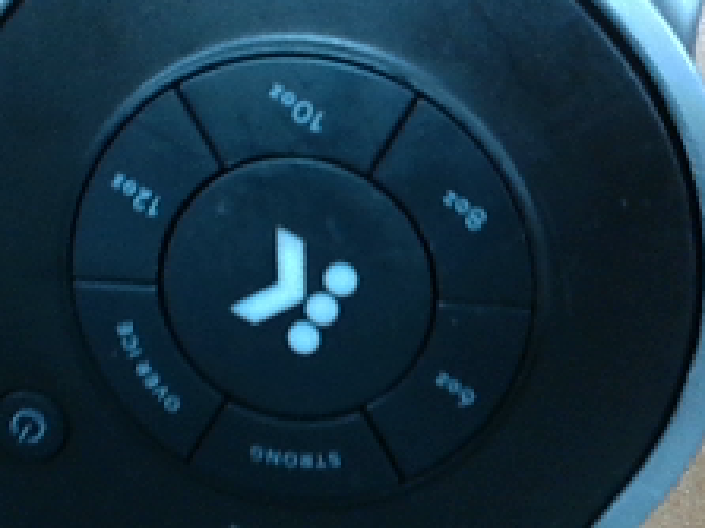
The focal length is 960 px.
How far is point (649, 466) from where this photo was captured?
13.9 cm

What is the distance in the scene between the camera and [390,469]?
0.472 feet

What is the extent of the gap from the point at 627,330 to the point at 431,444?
0.03m

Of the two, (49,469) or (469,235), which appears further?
(49,469)

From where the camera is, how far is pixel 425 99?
0.412ft

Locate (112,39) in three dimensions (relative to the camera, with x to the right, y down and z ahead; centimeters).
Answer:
(-3.2, -3.0, 12.8)

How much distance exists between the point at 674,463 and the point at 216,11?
0.290 feet

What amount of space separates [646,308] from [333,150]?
0.154 feet

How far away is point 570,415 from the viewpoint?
5.44 inches

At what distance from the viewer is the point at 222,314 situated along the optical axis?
0.14m

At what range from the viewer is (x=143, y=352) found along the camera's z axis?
142mm

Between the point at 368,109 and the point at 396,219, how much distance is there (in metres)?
0.02

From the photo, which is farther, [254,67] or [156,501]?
[156,501]

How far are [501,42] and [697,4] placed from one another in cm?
2.9

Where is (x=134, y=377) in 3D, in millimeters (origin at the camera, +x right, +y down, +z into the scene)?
(-32, 17, 143)

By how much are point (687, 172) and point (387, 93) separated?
0.130 ft

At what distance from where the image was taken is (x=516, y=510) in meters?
0.14

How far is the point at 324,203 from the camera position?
0.431 ft

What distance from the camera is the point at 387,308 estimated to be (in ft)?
0.44

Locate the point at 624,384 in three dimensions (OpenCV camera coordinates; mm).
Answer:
(37, 16, 136)
